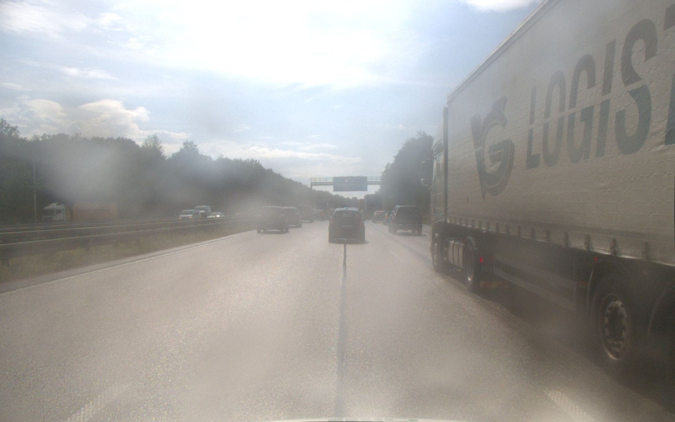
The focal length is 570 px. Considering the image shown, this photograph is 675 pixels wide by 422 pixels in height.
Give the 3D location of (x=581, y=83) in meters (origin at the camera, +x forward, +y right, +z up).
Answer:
(5.81, 2.44, 1.21)

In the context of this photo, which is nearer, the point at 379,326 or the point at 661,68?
the point at 661,68

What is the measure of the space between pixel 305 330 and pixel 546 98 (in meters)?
4.07

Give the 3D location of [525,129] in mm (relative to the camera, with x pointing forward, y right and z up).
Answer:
(7781, 2499, 1019)

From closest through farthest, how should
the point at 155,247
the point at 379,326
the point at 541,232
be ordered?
the point at 541,232
the point at 379,326
the point at 155,247

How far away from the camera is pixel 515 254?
28.0ft

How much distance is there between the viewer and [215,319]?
7933mm

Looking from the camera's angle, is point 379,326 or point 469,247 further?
point 469,247

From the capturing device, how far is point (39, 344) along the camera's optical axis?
6250 mm

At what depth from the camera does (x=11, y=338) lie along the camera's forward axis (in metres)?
6.60

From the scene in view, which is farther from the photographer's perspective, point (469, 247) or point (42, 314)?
point (469, 247)

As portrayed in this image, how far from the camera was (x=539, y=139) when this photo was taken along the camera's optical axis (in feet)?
23.8

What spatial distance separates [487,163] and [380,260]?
7.95 metres

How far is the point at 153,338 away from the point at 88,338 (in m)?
0.75

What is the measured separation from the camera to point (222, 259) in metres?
17.5

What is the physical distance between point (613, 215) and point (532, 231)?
227 centimetres

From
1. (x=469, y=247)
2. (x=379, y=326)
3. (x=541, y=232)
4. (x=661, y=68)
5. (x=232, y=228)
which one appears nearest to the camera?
(x=661, y=68)

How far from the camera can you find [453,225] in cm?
1320

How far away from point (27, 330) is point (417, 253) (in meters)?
15.3

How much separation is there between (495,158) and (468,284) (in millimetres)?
2225

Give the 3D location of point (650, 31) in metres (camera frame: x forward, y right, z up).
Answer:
(4.63, 2.51, 1.37)

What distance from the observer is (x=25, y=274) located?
1218 cm

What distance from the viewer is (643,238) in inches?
184
